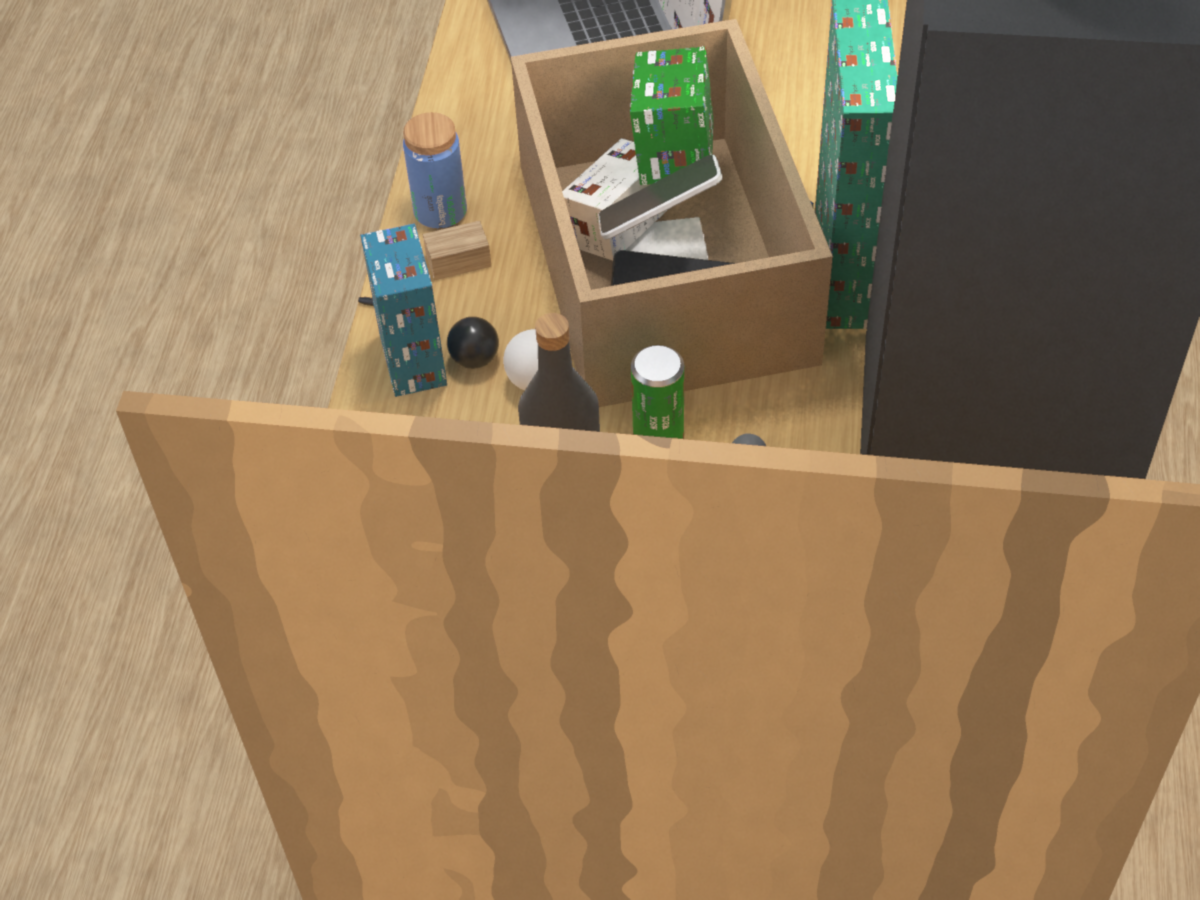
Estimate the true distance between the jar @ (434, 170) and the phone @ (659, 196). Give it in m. Approximately 0.28 m
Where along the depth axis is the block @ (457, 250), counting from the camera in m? Approximately 2.08 m
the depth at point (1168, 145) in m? Approximately 1.41 m
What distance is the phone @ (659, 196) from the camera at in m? Approximately 1.96 m
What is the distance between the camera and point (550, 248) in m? Approximately 2.04 m
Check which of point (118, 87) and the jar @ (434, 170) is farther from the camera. Point (118, 87)
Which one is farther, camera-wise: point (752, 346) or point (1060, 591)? Point (752, 346)
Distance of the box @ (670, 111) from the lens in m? Approximately 1.96 m
